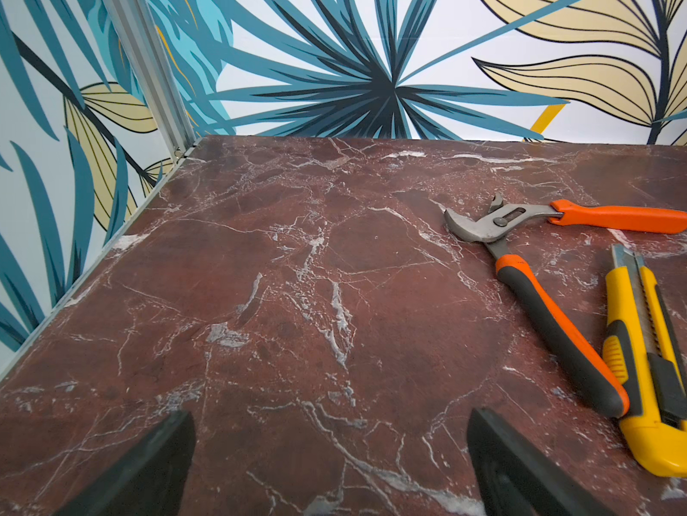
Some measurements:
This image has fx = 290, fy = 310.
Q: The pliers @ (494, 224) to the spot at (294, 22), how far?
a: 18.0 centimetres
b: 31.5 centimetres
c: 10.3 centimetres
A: b
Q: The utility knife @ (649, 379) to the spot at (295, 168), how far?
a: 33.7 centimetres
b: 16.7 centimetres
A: a
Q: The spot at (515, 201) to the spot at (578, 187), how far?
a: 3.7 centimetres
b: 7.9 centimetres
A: b
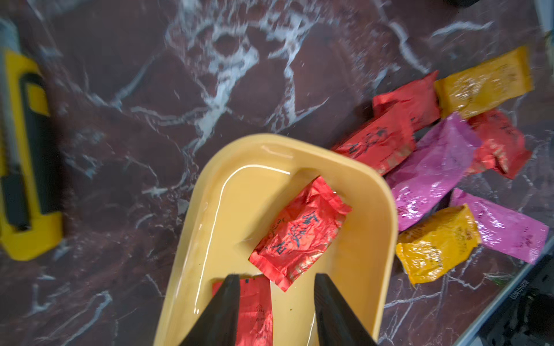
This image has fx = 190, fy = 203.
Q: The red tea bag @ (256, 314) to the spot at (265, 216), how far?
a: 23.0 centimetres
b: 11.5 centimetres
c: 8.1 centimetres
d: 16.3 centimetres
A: c
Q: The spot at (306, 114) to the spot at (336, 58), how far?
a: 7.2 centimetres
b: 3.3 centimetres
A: a
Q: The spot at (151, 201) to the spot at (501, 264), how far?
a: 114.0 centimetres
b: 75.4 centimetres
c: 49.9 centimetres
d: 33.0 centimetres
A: c
